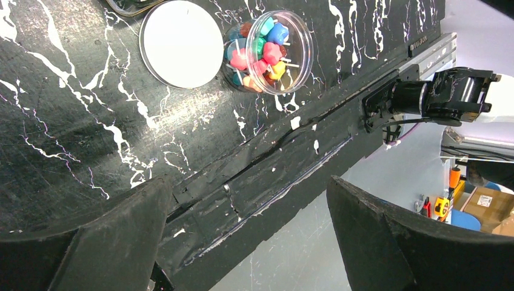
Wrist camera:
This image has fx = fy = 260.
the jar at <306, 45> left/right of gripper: right
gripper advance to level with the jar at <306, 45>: 18.7 centimeters
